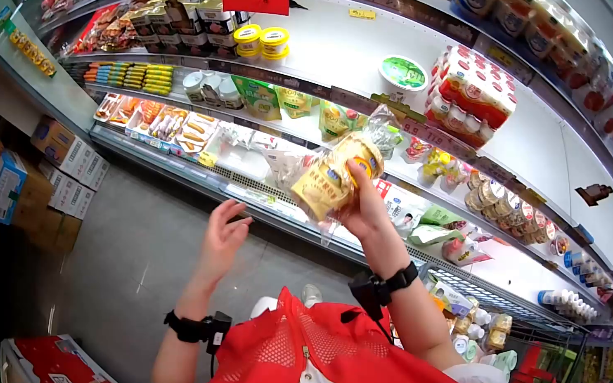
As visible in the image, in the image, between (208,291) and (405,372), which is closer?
(405,372)

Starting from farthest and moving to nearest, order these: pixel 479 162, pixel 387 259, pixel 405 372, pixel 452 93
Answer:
pixel 479 162 → pixel 452 93 → pixel 387 259 → pixel 405 372

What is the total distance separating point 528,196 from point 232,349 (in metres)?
0.824

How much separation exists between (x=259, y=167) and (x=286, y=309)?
82.7 cm

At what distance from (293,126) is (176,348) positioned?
0.788 meters

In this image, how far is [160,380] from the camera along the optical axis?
25.2cm

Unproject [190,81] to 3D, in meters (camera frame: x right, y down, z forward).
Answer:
(-0.452, -0.443, 0.862)

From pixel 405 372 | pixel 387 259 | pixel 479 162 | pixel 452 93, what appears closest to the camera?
pixel 405 372

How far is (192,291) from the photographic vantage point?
0.312m

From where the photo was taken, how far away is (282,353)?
0.307 metres

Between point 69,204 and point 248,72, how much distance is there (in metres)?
1.798

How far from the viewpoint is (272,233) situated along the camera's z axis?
1405 millimetres

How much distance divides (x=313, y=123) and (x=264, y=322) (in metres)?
0.694

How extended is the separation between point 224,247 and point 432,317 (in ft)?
1.030

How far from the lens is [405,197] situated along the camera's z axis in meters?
0.973

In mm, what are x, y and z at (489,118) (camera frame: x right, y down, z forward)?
(406, -175, 444)

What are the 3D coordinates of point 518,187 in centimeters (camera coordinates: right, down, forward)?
(58.3, -3.1, 52.1)

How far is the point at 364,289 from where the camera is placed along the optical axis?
1.009 ft

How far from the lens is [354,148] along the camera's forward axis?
365 mm

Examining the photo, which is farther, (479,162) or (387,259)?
(479,162)

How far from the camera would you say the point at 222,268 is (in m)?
0.339

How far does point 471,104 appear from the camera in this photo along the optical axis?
444 millimetres
